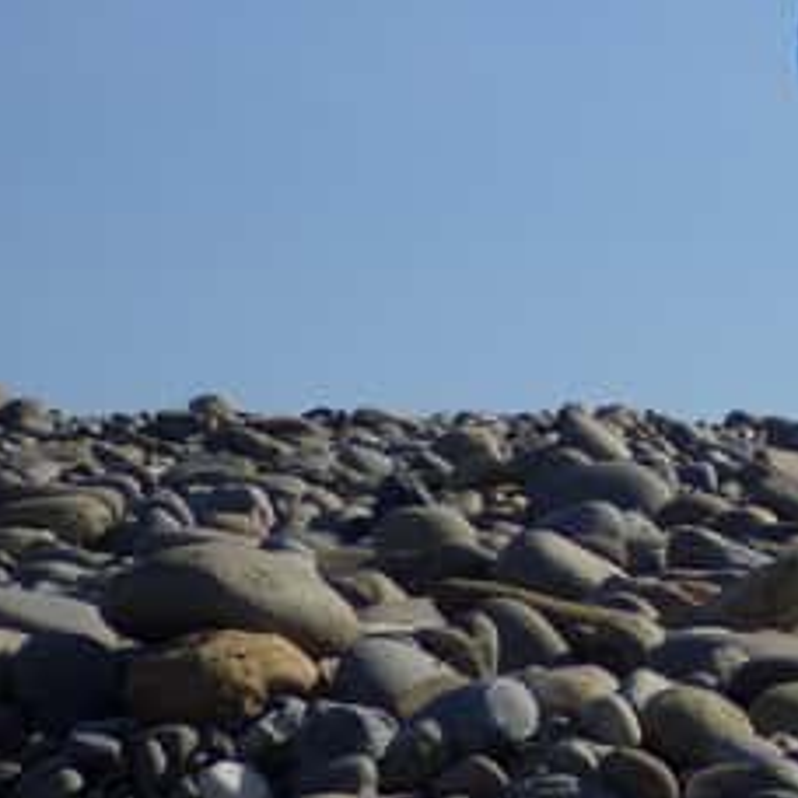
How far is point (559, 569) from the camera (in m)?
8.578
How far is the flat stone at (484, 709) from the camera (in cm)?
703.1
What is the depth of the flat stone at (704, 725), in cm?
699.2
